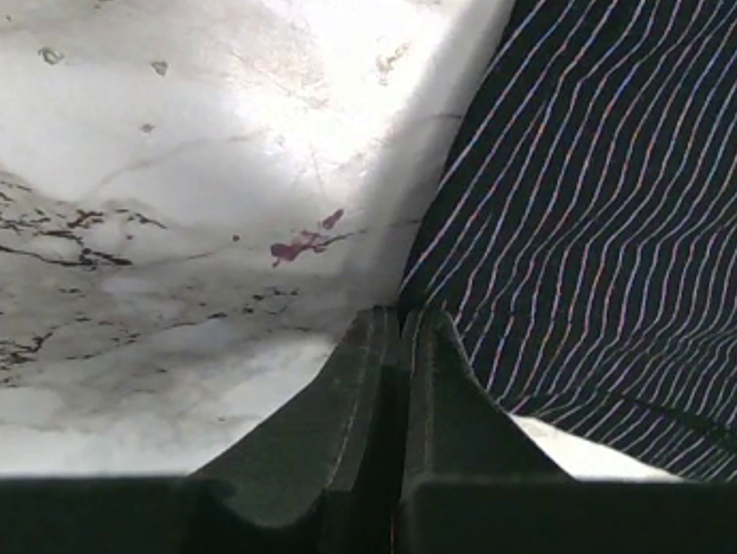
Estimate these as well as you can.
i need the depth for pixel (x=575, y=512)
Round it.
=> Close to 3 centimetres.
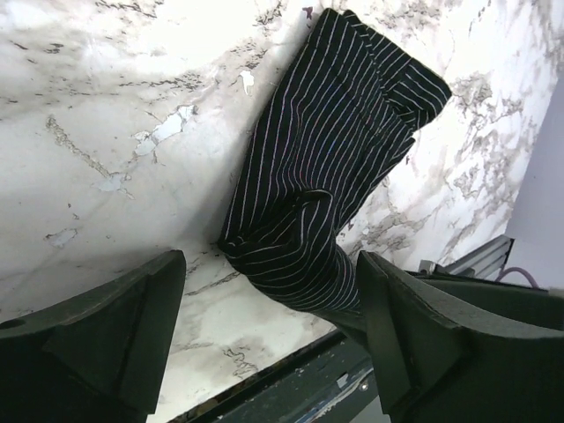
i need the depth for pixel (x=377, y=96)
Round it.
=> Close to 20 centimetres.
